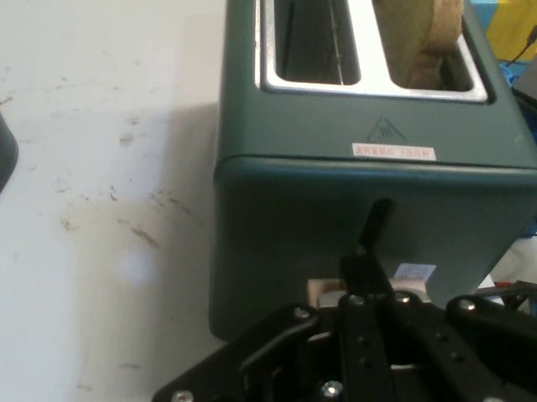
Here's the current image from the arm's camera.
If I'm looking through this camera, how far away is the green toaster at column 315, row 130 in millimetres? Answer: 185 millimeters.
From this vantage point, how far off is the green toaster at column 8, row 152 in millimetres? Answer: 351 millimeters.
